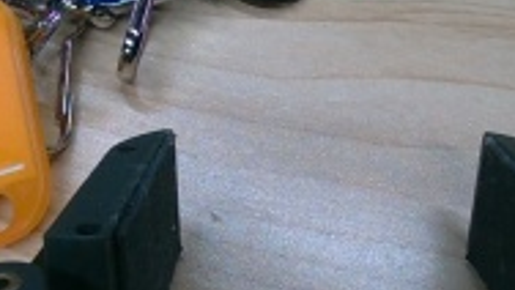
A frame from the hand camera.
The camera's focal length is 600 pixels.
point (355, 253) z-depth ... 10.9cm
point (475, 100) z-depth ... 12.5cm
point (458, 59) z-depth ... 13.1cm
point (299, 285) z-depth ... 10.6cm
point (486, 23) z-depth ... 13.6cm
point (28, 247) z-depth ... 11.1cm
